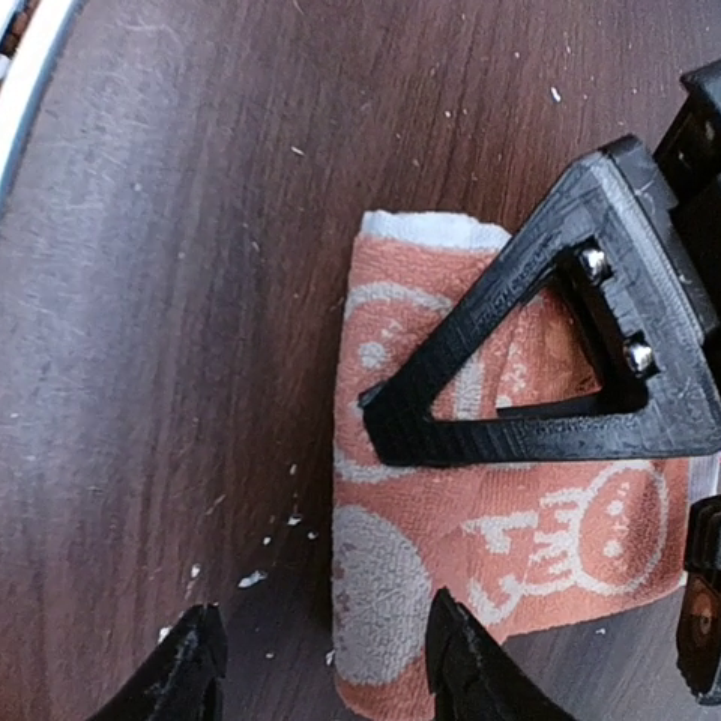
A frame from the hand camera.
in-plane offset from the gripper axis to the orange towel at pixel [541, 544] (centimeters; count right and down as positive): (6.9, 2.6)
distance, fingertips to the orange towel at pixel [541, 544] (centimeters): 8.7
